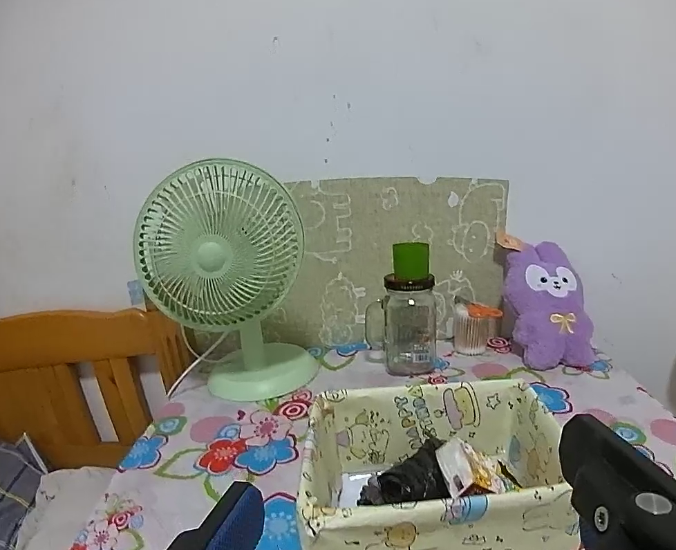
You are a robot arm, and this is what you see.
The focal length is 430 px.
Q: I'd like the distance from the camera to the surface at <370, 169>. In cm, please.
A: 67.8 cm
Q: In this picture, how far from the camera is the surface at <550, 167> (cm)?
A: 65.7 cm
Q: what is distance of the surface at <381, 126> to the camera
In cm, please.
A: 66.1 cm
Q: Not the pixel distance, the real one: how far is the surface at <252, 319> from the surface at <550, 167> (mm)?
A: 540 mm
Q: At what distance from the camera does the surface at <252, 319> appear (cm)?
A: 53.5 cm
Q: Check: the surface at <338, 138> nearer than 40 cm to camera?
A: No
